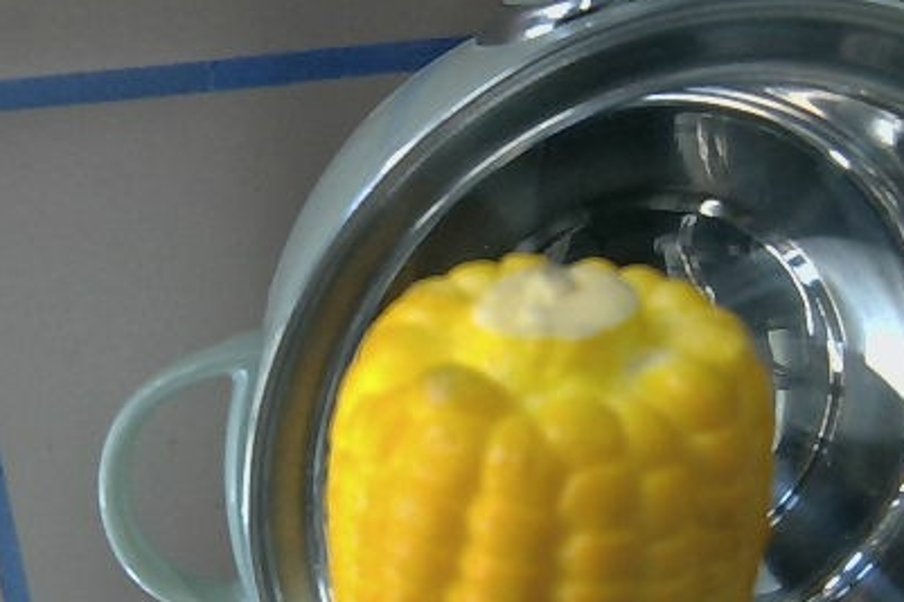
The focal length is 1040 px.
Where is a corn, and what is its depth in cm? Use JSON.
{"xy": [548, 479], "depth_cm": 9.9}
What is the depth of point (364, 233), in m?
0.226
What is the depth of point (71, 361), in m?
0.367
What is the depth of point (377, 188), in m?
0.223
